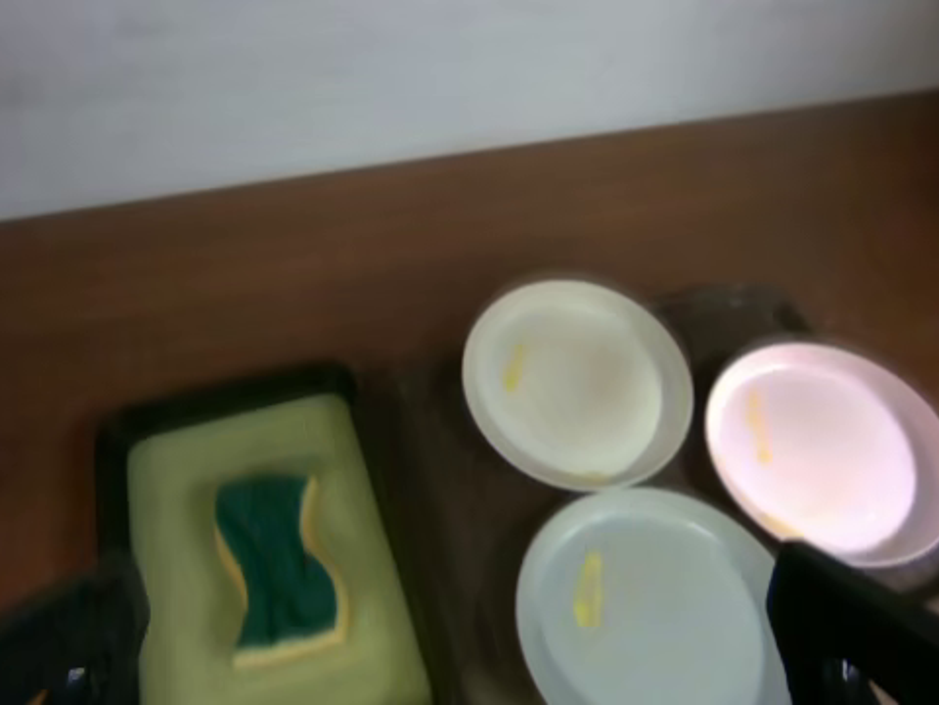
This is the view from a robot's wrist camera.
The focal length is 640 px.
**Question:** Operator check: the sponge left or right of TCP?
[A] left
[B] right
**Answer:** [A]

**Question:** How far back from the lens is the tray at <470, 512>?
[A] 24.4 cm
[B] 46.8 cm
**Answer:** [B]

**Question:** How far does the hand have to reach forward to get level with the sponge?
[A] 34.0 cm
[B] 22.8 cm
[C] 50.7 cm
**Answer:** [B]

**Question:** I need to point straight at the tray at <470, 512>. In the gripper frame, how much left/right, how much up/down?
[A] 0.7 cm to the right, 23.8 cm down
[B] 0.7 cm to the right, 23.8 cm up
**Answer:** [A]

